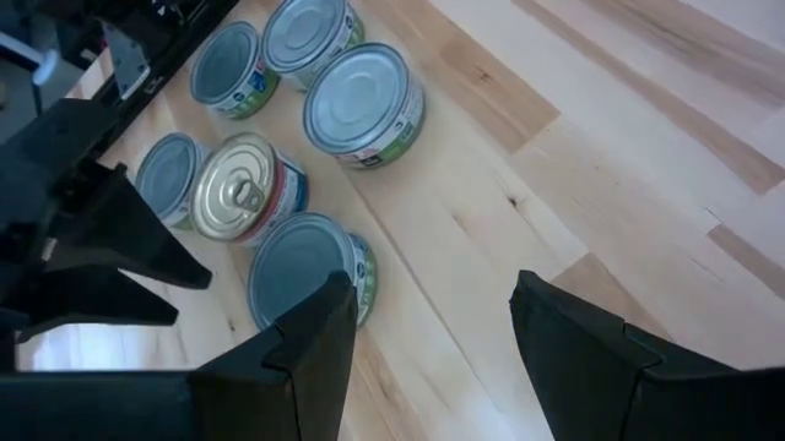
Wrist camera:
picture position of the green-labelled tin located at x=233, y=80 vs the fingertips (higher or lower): Higher.
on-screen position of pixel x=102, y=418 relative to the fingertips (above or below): Below.
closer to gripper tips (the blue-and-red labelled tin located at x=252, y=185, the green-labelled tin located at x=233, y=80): The blue-and-red labelled tin.
